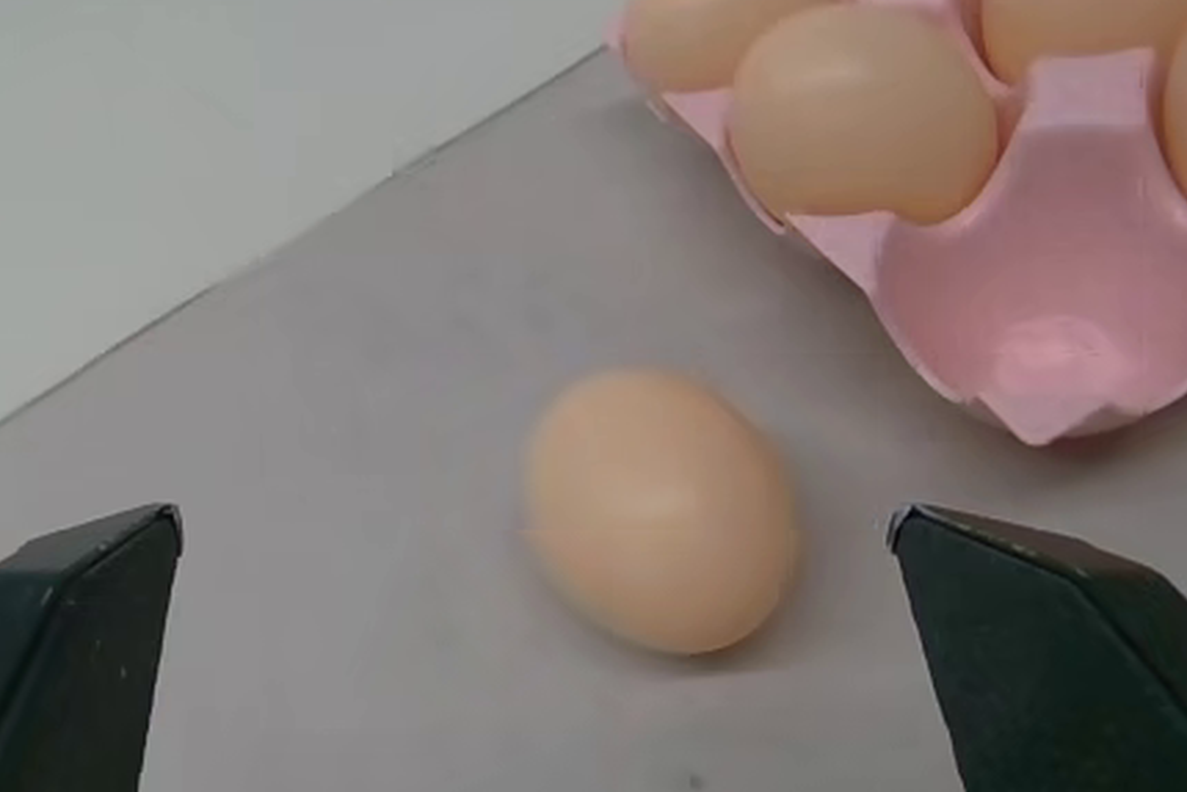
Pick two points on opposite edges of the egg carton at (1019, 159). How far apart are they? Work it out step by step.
Real span ≈ 5.7 cm
Edge pixels: (876, 308), (1124, 52)
Apparent span = √((1124 - 876)² + (308 - 52)²) = 356 px
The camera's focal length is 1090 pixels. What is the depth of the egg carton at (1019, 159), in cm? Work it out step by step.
Depth = focal length × real span / apparent span = 1090 × 5.7 / 356 = 17.5 cm
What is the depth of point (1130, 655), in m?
0.071
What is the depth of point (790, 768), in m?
0.154
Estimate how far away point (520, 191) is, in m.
0.253
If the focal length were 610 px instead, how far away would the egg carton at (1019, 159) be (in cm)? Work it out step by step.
Depth = focal length × real span / apparent span = 610 × 5.7 / 356 = 9.8 cm
